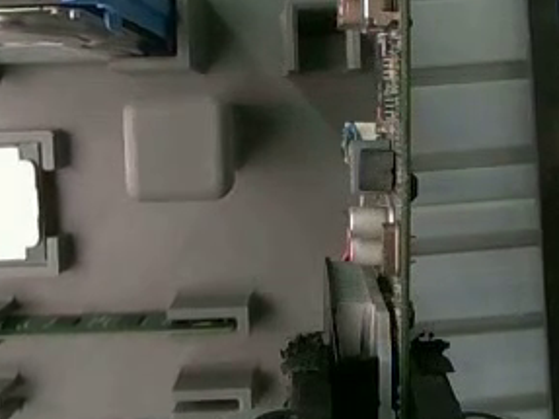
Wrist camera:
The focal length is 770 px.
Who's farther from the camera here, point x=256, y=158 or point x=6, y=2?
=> point x=256, y=158
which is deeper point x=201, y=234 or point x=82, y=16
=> point x=201, y=234
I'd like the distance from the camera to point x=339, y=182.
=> 35.2 cm
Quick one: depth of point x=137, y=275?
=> 35.9 cm
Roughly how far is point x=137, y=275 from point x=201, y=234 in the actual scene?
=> 3.5 cm
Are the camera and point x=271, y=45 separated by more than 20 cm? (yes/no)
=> yes
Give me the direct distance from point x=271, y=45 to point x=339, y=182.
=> 6.9 cm
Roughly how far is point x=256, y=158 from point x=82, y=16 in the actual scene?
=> 15.0 cm
